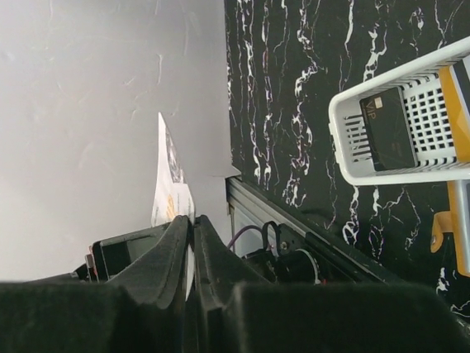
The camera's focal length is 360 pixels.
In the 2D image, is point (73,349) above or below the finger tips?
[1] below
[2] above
[1] below
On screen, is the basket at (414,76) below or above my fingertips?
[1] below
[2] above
[2] above
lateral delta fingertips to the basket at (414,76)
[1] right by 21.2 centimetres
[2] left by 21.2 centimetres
[1] right by 21.2 centimetres
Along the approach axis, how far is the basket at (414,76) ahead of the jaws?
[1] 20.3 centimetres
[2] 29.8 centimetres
[1] 20.3 centimetres
